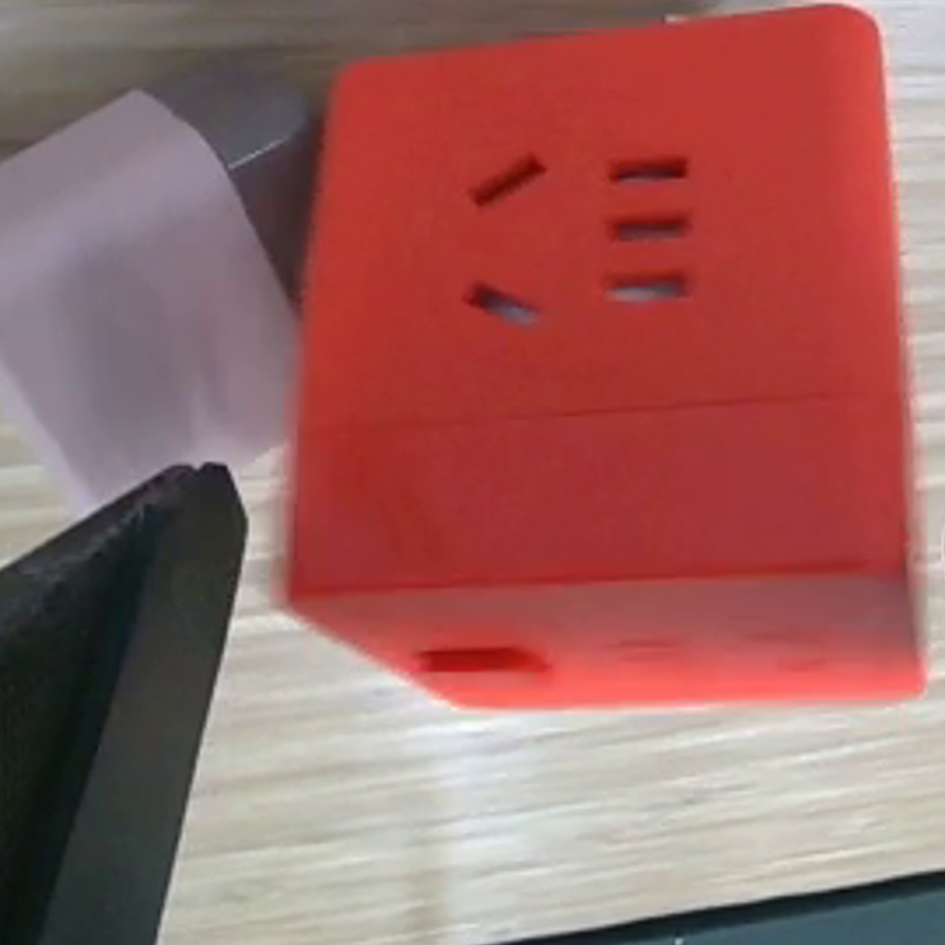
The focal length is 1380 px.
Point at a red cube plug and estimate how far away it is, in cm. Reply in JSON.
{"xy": [600, 449], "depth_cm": 12.7}
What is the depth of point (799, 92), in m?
0.138
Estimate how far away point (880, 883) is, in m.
0.309
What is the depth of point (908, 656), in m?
0.145
